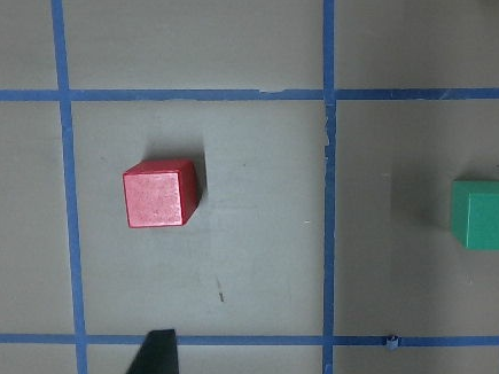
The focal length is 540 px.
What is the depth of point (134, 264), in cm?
51.0
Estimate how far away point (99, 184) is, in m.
0.49
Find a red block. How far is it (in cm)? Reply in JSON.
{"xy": [160, 188], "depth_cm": 44.2}
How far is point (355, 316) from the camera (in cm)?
51.7
